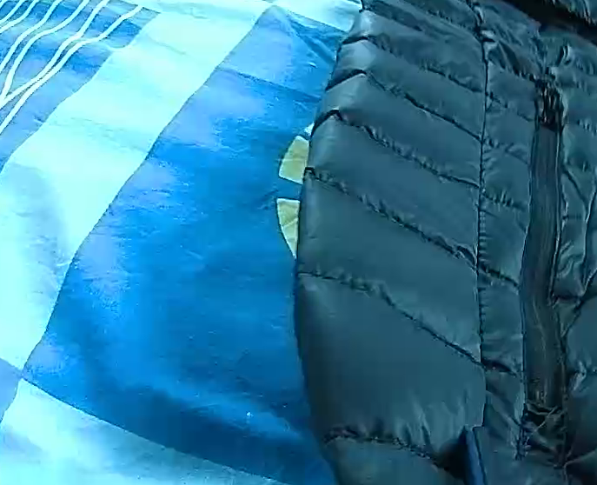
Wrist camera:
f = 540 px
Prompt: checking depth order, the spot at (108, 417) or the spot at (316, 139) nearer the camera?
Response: spot at (108, 417)

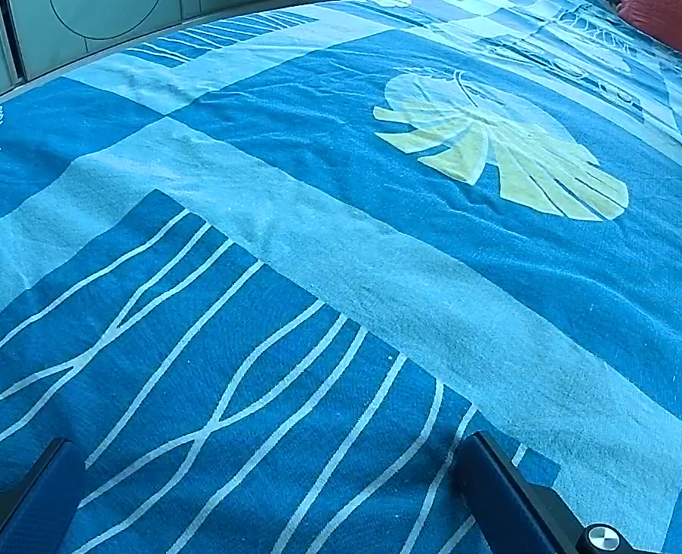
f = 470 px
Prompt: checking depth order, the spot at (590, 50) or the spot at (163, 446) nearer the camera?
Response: spot at (163, 446)

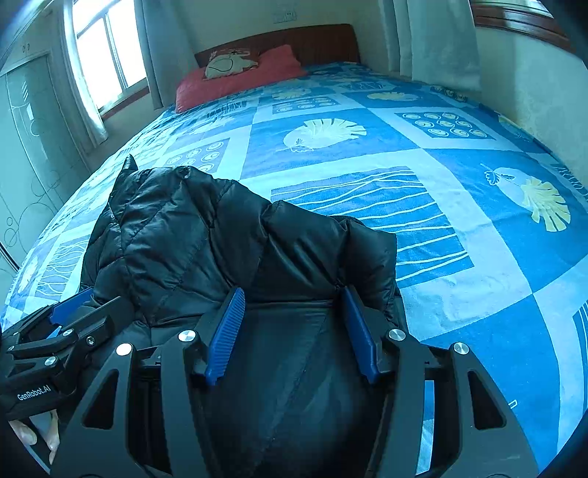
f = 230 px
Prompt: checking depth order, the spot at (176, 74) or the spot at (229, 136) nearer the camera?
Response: spot at (229, 136)

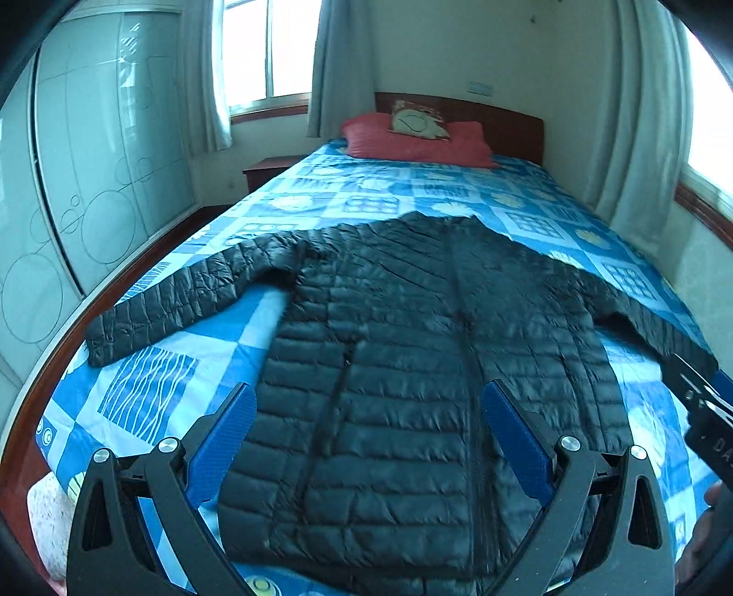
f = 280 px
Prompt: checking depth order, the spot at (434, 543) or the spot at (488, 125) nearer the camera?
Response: spot at (434, 543)

